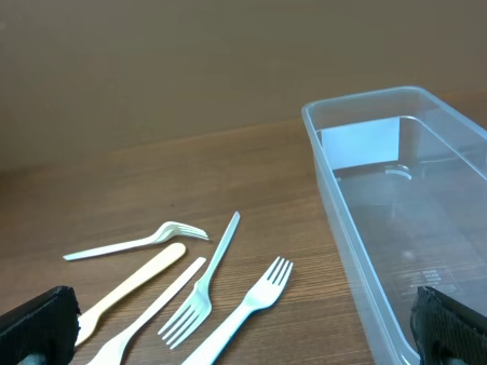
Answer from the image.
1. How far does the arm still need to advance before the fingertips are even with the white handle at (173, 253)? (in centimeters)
22.5 cm
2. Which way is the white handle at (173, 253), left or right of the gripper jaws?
Left
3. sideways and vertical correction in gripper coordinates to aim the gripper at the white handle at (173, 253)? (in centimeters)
Left 7.7 cm; down 15.8 cm
